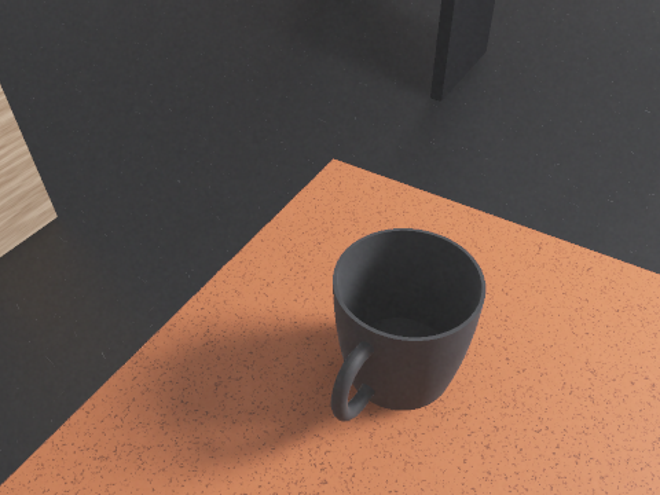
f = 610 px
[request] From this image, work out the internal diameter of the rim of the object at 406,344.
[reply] 9 centimeters
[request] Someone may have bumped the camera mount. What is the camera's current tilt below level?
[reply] 44°
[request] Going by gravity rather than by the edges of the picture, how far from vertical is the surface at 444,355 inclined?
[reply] 3°
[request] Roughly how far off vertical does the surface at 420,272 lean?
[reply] 5°
